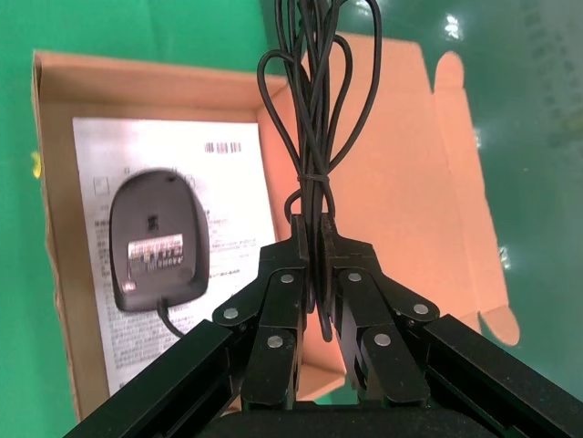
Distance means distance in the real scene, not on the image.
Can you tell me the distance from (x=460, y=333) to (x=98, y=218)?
0.248 meters

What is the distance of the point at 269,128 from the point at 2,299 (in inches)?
9.13

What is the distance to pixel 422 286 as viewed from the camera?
36.1 centimetres

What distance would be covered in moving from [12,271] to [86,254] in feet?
0.139

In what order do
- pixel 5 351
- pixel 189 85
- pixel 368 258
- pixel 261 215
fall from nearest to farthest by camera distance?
pixel 368 258 < pixel 5 351 < pixel 189 85 < pixel 261 215

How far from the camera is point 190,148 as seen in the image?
0.323 metres

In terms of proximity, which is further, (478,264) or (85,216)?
(478,264)

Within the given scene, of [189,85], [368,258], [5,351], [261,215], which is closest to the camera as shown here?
[368,258]

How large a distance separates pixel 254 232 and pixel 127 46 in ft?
0.585

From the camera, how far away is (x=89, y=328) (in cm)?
25.4

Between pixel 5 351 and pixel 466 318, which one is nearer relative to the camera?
pixel 5 351

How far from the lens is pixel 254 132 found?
14.21 inches

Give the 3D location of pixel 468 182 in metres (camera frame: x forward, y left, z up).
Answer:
(0.426, -0.189, 0.038)

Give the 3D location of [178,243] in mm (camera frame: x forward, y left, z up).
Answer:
(259, 74, -16)

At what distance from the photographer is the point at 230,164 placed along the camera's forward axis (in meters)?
0.341

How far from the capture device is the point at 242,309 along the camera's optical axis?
4.06 inches

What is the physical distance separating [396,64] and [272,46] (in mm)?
123

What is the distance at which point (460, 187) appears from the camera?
0.416 m

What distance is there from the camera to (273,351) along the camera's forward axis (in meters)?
0.086

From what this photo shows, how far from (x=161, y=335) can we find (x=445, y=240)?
0.897 feet

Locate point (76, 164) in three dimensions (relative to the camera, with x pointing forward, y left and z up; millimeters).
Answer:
(268, 147, 37)

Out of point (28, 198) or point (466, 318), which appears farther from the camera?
point (466, 318)

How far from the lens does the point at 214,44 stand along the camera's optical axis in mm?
357
